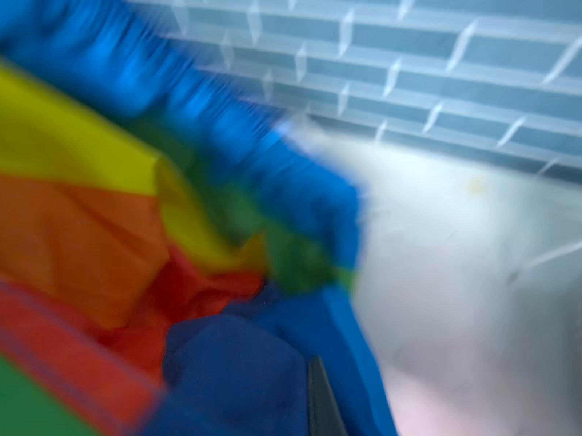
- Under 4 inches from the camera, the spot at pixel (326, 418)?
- yep
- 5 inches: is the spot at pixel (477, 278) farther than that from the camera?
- yep
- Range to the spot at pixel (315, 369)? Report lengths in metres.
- 0.082 metres
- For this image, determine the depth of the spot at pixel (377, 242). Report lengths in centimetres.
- 28.4 centimetres
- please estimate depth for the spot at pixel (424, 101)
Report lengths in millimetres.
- 312 millimetres
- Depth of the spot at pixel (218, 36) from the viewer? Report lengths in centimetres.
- 37.0 centimetres
